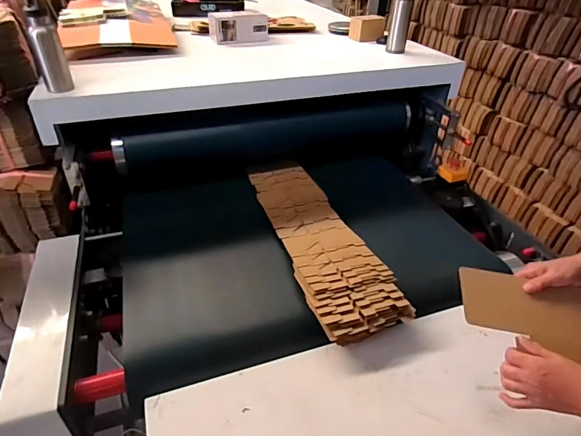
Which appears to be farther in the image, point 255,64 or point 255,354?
point 255,64

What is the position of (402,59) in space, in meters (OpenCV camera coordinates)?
(0.407, -0.578, 1.417)

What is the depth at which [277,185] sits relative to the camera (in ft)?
4.393

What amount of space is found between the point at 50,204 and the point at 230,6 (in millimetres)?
1487

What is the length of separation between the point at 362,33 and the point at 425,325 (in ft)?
3.968

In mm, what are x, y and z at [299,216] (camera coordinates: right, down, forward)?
(27, -8, 1204)

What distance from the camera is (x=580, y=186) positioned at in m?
2.240

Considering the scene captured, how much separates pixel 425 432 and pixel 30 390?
0.783m

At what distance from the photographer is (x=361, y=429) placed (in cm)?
74.8

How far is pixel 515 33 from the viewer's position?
2340 millimetres

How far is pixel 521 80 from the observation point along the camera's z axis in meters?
2.410

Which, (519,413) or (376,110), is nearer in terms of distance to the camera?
(519,413)

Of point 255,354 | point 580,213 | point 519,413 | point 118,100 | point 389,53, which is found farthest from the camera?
point 580,213

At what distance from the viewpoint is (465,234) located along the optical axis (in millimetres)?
1235

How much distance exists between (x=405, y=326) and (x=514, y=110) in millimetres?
2177

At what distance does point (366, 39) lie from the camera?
5.252ft

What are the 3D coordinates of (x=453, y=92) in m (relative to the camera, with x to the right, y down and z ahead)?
(0.592, -0.461, 1.434)

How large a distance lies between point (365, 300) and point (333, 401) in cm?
22.7

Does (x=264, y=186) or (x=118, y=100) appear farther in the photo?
(x=264, y=186)

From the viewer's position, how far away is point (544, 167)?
7.879 ft

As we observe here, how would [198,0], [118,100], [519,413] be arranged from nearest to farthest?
[519,413], [118,100], [198,0]

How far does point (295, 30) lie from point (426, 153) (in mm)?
781

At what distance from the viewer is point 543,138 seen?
2374 millimetres
